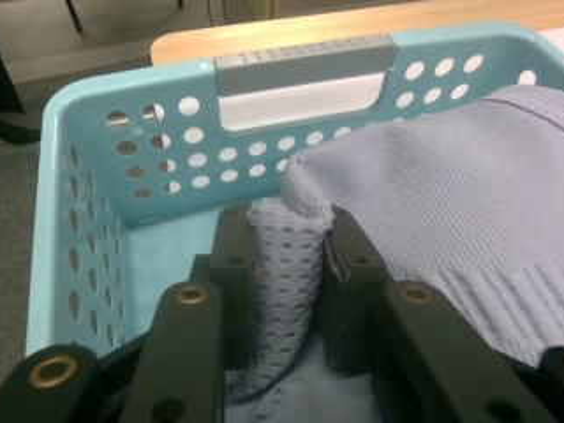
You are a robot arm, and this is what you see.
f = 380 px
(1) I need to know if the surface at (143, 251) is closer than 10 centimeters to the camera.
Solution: No.
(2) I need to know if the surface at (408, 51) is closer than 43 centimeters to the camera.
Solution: Yes.
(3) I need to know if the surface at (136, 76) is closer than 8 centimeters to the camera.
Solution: No.
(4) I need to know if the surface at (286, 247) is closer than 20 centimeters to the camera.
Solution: Yes.
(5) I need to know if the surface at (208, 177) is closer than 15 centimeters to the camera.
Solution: No.
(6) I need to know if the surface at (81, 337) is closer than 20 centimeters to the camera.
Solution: Yes.
